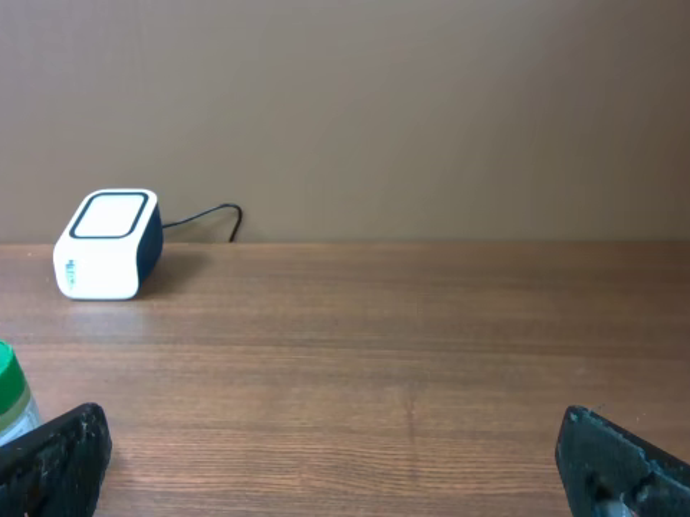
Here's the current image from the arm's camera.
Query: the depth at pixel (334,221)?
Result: 0.640 m.
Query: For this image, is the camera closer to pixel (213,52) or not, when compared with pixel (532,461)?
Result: Nope.
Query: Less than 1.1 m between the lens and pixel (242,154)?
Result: Yep.
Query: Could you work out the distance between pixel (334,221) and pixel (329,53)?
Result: 0.212 m.
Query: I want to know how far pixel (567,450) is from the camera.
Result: 0.092 m.
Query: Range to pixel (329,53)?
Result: 0.548 m.
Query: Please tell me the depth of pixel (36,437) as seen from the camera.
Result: 0.074 m.
